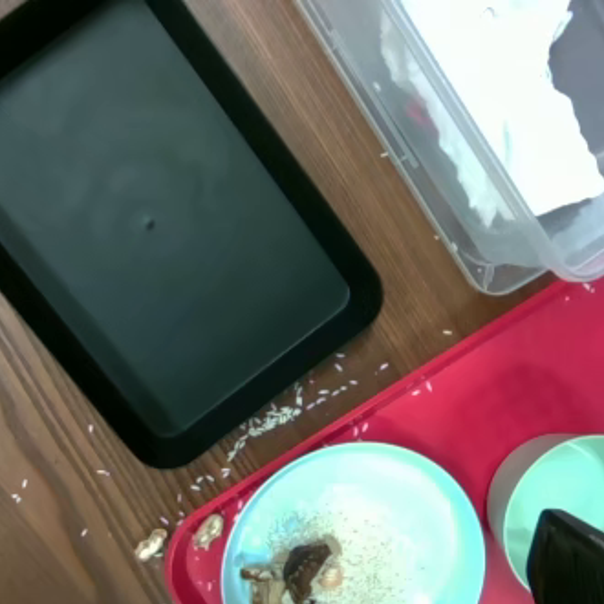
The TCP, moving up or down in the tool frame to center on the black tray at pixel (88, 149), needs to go 0.8 centimeters up.
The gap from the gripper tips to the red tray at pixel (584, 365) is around 42.0 centimeters.
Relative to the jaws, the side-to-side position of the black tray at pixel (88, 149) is 10.4 centimeters left.
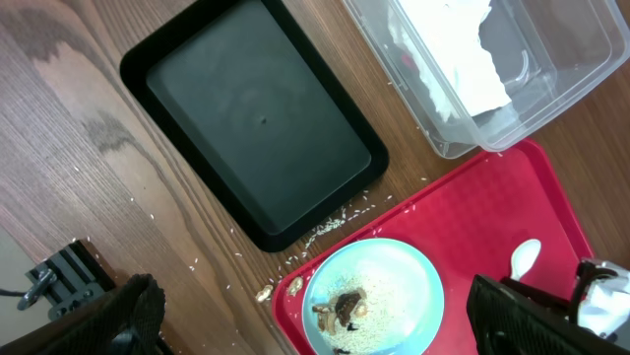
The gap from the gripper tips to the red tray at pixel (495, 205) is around 41.6 centimeters.
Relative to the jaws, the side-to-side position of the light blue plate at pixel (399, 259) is 11.0 centimeters right.
